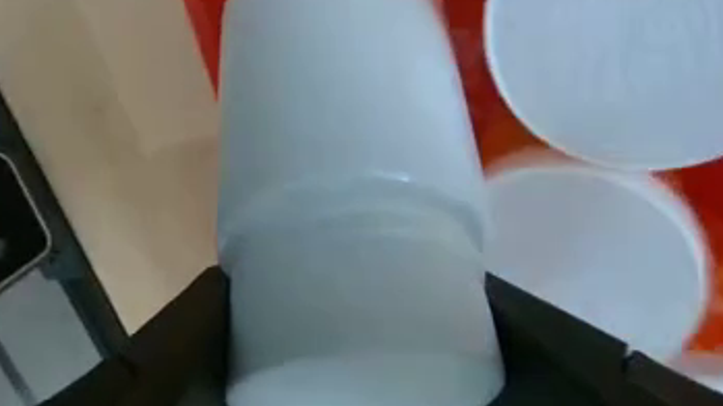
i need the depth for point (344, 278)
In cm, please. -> 8.1 cm
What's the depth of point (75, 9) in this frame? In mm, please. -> 199 mm
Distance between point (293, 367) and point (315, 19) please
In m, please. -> 0.052 m
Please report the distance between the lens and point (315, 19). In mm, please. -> 100 mm
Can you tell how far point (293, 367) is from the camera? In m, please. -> 0.079 m
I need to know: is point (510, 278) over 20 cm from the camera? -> No
